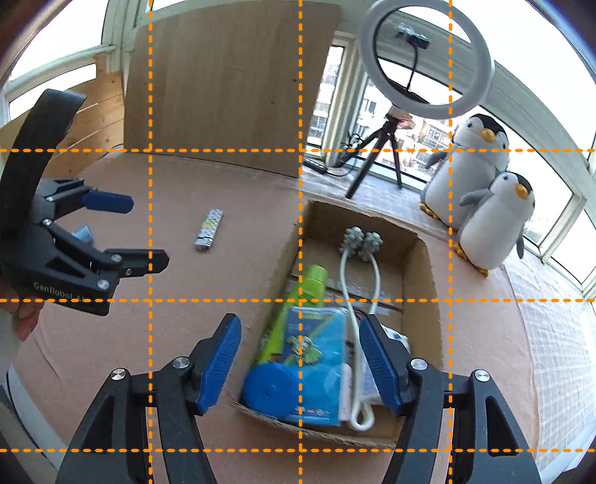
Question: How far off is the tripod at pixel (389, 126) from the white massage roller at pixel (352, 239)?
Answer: 0.286 metres

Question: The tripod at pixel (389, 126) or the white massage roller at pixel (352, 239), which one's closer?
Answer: the white massage roller

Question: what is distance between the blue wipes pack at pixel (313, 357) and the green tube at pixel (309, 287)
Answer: 0.084 metres

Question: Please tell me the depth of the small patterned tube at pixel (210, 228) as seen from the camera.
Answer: 0.309 metres

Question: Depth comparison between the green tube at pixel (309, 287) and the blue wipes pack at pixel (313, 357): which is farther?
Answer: the green tube

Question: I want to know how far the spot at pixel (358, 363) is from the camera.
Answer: 0.193 metres

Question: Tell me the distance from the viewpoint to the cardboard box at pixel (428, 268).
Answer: 0.253 metres

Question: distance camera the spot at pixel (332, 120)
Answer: 0.464 metres

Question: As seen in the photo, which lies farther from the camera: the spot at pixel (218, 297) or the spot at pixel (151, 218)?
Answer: the spot at pixel (151, 218)

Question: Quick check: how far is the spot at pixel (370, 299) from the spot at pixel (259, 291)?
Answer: 0.136 metres

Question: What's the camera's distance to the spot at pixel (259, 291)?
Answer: 0.266 metres

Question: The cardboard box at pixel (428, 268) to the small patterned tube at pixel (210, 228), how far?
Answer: 0.299 metres

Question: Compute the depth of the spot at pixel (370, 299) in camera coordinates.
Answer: 0.277 metres

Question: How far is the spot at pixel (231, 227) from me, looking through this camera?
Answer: 0.332 metres

